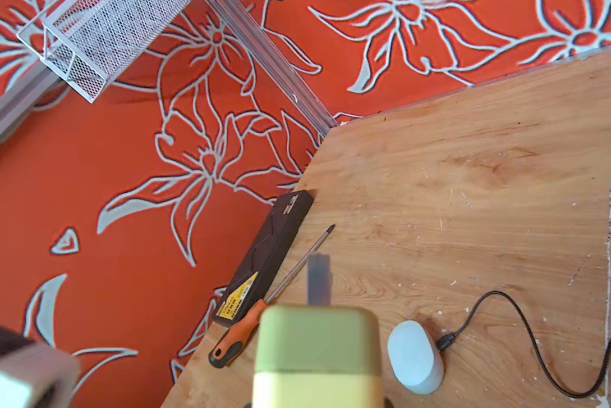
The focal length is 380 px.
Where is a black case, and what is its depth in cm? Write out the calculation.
Location: (264, 258)
Edge pixels: (227, 325), (302, 190)
Apparent size = sqrt((302 - 227)^2 + (325 - 190)^2) = 154 px
Physical size: about 24.8 cm
Depth = focal length * physical size / apparent size = 380 * 24.8 / 154 = 61.2 cm
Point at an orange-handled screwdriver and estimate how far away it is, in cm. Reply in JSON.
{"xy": [234, 339], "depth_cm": 54.5}
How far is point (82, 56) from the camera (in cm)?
49.7
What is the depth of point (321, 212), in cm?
64.8
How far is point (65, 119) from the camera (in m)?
0.586
